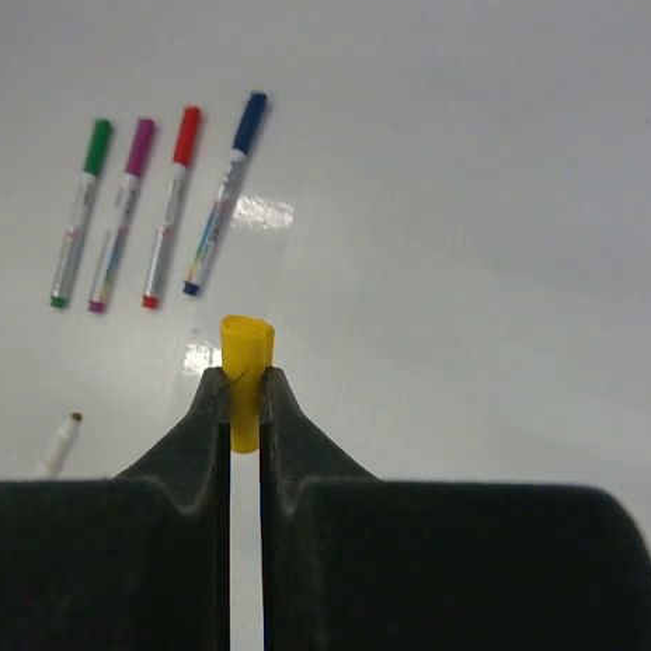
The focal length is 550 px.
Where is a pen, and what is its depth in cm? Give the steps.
Location: (155, 282)
Endpoints: (150, 308), (194, 107)
Size in the image = √((194 - 150)² + (308 - 107)²) = 206 px
Physical size ≈ 14.1 cm
Distance = focal length × physical size / size in the image = 550 × 14.1 / 206 = 37.6 cm
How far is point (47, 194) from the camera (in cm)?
41.6
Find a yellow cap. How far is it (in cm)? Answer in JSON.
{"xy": [246, 338], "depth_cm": 13.1}
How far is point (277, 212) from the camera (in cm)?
35.4
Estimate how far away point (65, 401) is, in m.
0.382
